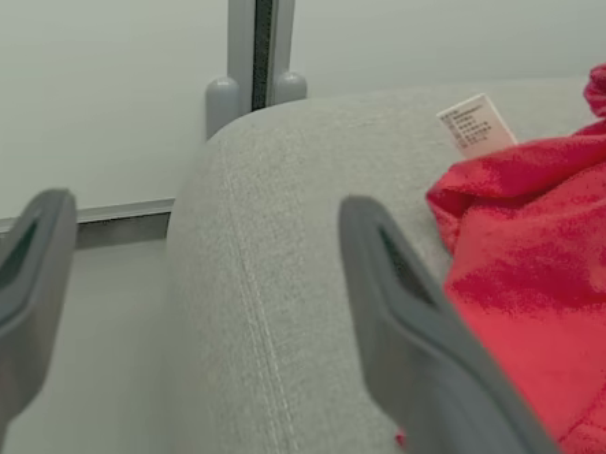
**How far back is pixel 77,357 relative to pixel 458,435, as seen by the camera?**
25.2 in.

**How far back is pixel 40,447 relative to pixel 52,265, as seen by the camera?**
21.2 in.

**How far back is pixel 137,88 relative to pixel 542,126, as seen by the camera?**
10.8 in.

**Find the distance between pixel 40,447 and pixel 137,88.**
15.1 in.

